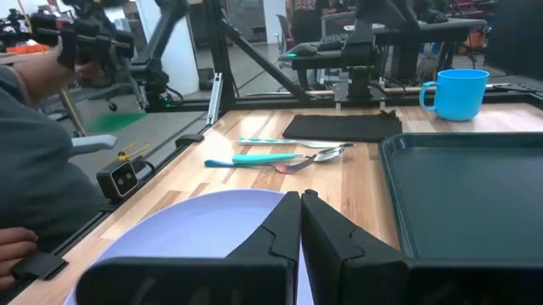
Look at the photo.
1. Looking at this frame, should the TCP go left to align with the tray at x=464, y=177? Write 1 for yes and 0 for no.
0
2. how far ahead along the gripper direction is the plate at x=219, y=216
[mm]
201 mm.
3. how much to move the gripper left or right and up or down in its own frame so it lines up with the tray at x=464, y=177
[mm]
Right: 262 mm and down: 112 mm.
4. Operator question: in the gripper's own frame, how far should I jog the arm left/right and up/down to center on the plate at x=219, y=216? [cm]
Left: 7.8 cm and down: 13.9 cm.
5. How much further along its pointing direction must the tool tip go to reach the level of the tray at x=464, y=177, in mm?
258 mm.
